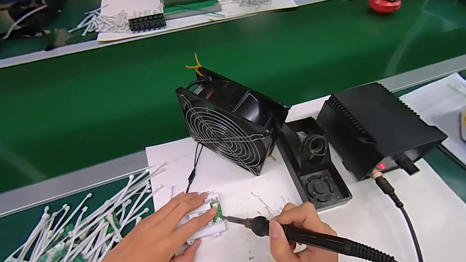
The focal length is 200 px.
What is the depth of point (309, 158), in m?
0.30
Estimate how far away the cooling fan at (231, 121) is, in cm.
33.0
